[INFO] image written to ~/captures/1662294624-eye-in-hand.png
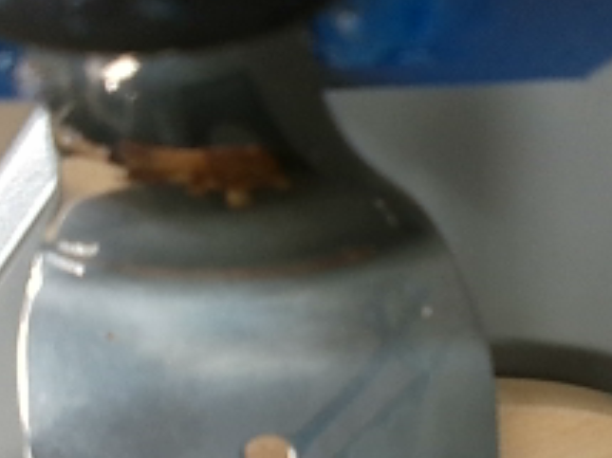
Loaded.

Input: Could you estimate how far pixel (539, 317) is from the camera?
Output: Around 6.0 inches
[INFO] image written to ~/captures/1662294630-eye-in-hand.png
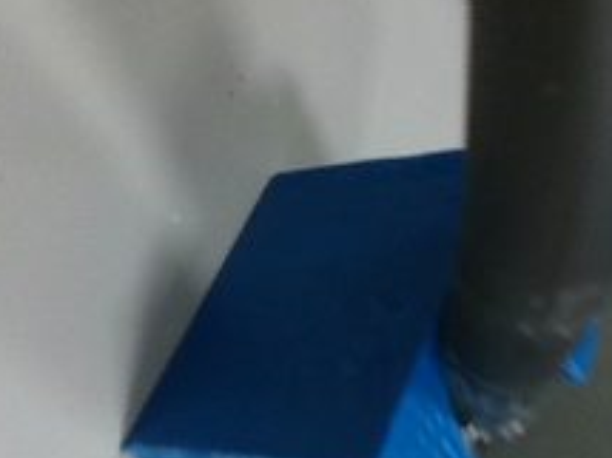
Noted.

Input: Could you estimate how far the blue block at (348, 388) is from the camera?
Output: Around 3.8 inches
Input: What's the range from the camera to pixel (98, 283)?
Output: Around 4.1 inches
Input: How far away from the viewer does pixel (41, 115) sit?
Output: Around 3.7 inches
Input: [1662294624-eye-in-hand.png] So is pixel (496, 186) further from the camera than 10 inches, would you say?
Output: No
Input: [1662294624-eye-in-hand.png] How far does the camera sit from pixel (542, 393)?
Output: Around 5.6 inches
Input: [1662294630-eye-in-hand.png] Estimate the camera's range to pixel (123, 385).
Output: Around 4.4 inches
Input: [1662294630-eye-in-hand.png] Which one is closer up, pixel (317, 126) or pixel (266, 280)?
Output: Pixel (266, 280)
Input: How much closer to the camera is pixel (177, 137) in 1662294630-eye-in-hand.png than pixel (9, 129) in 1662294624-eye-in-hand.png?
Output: 0.9 inches
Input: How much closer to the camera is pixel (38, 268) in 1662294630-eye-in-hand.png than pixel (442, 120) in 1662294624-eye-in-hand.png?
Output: 1.6 inches
